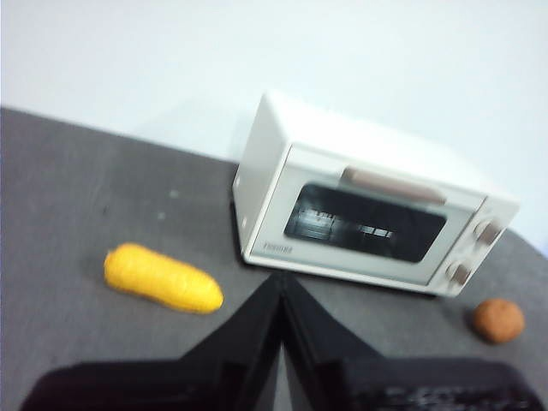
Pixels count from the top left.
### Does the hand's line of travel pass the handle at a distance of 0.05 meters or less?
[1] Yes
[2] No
[2] No

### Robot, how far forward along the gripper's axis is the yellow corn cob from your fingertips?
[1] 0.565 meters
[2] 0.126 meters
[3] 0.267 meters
[3] 0.267 meters

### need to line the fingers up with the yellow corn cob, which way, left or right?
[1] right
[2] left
[2] left

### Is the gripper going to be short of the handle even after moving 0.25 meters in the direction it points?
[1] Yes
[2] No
[1] Yes

